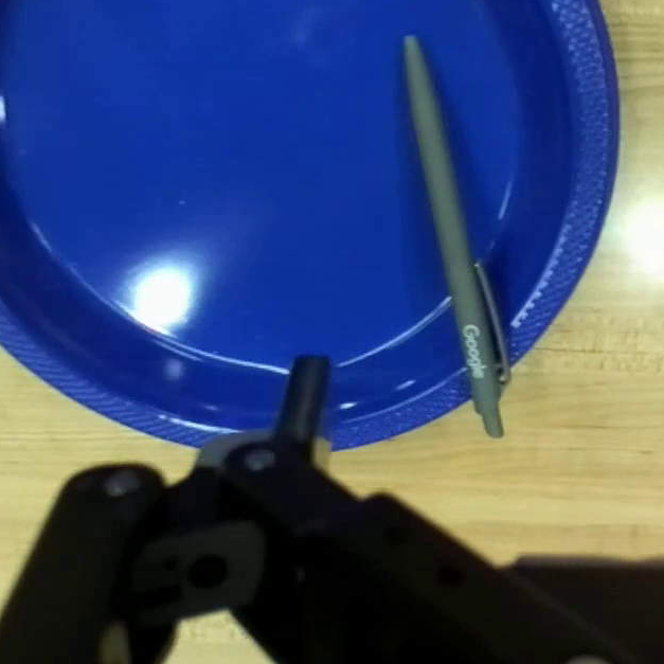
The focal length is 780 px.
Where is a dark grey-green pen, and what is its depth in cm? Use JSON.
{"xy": [445, 213], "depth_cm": 25.8}
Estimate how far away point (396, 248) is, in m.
0.280
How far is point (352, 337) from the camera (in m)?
0.297
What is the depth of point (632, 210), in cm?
27.5
